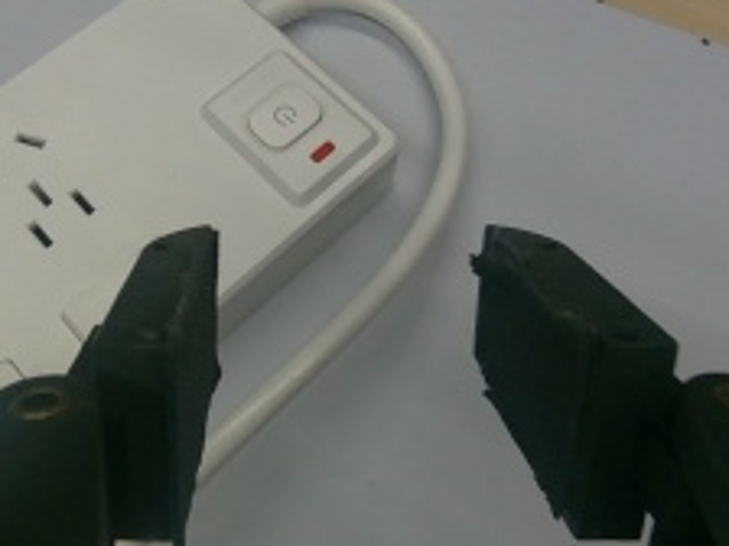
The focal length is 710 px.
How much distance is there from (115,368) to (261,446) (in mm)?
107

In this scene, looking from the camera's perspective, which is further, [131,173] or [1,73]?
[1,73]

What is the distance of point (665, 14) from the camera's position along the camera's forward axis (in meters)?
0.258

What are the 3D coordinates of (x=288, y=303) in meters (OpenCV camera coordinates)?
(-0.021, 0.008, 0.186)

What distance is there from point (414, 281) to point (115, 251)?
7.8 centimetres

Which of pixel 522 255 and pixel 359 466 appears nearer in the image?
pixel 522 255

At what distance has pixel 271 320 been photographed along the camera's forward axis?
0.604 ft

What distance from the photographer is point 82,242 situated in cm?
16.3

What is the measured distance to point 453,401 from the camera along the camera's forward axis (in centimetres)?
18.1

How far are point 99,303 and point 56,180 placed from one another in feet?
0.116

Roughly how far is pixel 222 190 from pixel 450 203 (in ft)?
0.192

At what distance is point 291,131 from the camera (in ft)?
0.573

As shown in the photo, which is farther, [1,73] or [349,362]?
[1,73]

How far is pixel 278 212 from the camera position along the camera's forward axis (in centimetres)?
16.9

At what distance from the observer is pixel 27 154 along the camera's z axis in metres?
0.170

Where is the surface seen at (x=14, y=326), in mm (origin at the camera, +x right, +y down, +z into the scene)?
(-80, 12, 155)

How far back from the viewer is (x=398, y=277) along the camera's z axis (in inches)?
6.72
